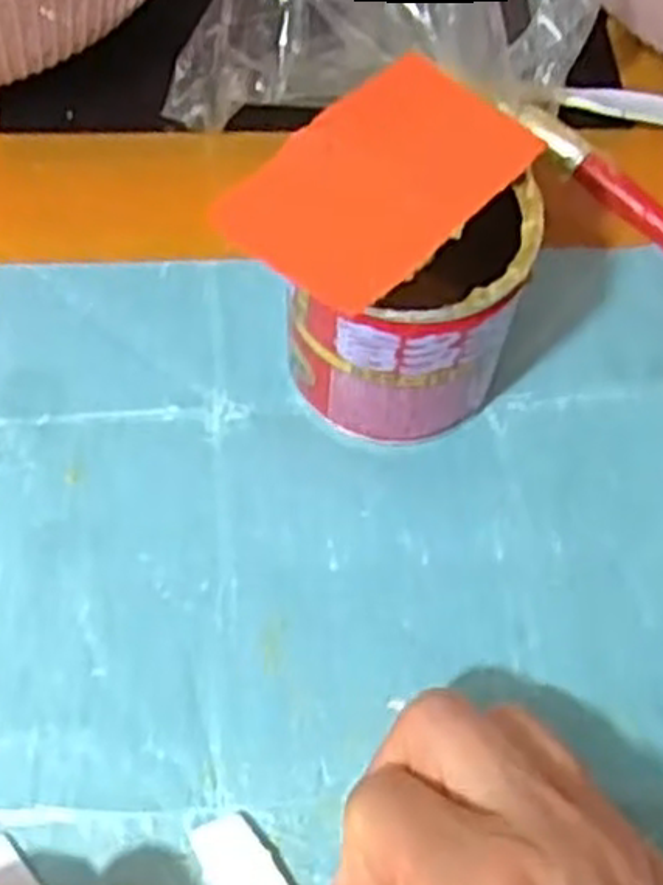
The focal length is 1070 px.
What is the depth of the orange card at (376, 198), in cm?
26.9
